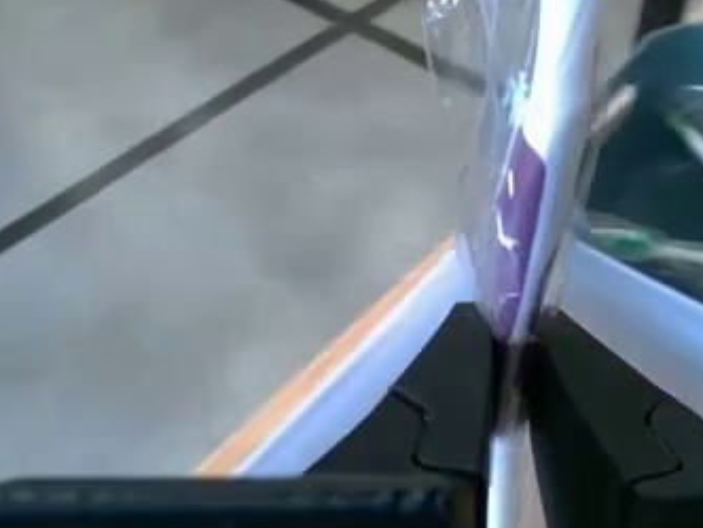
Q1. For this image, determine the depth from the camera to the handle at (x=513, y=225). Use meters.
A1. The depth of the handle at (x=513, y=225) is 0.088 m.

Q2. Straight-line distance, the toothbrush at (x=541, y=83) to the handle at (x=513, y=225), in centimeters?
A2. As the crow flies, the toothbrush at (x=541, y=83) to the handle at (x=513, y=225) is 1.9 cm.

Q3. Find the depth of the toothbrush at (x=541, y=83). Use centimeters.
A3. The toothbrush at (x=541, y=83) has a depth from the camera of 8.2 cm.

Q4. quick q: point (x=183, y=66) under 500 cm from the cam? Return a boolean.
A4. true

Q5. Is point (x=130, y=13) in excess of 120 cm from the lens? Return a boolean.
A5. true

